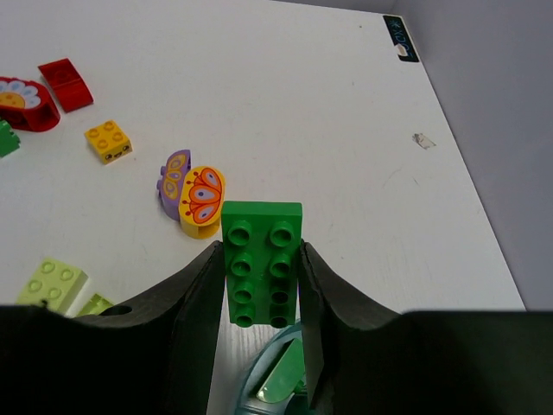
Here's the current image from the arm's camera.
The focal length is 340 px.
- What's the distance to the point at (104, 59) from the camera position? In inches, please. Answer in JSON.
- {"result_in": 15.9}
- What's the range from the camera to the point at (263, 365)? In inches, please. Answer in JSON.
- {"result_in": 8.1}
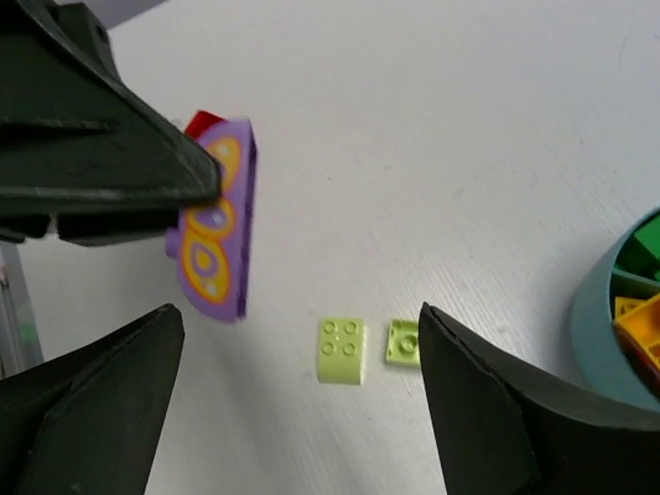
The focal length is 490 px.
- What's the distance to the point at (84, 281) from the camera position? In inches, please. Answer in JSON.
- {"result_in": 17.1}
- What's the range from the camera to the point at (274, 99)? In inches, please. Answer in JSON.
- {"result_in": 18.9}
